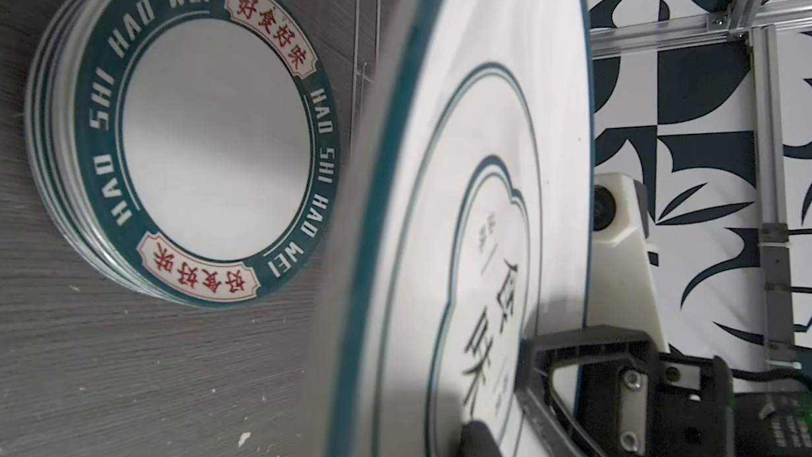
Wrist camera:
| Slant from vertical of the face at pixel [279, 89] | 68° |
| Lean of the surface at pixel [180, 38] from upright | 68° |
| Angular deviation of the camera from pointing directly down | 62° |
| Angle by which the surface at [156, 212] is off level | 20° |
